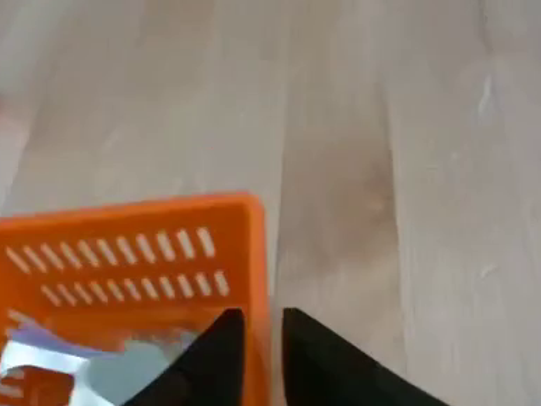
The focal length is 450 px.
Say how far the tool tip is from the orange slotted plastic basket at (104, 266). 7.3 cm.
